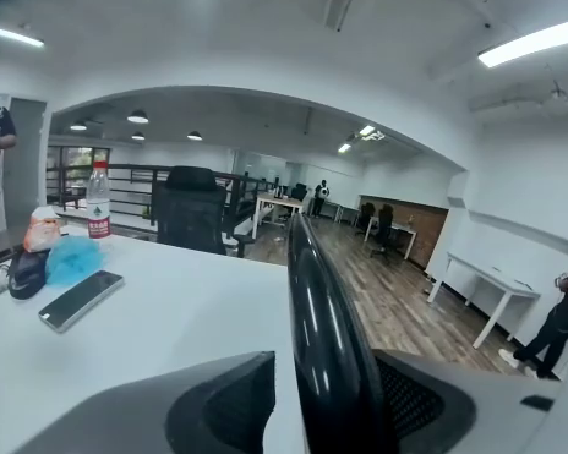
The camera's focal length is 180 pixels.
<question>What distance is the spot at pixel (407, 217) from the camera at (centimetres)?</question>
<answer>roughly 420 cm</answer>
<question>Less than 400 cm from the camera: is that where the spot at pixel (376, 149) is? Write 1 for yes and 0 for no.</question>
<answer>0</answer>
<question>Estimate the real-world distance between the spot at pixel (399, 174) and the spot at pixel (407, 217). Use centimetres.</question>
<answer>roughly 149 cm</answer>
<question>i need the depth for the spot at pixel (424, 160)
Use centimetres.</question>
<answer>roughly 383 cm</answer>
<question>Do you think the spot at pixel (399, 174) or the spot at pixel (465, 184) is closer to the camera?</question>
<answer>the spot at pixel (465, 184)</answer>
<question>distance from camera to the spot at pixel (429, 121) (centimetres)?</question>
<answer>roughly 223 cm</answer>
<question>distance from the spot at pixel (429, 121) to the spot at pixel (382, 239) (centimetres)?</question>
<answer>roughly 238 cm</answer>
